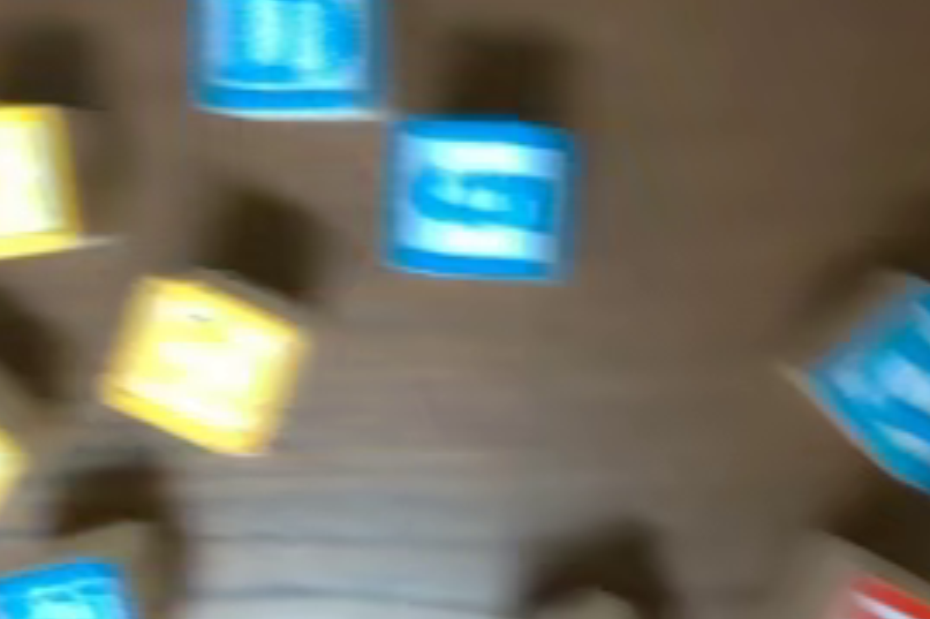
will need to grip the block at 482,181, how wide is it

4 centimetres wide.

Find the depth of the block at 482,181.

About 22 centimetres.

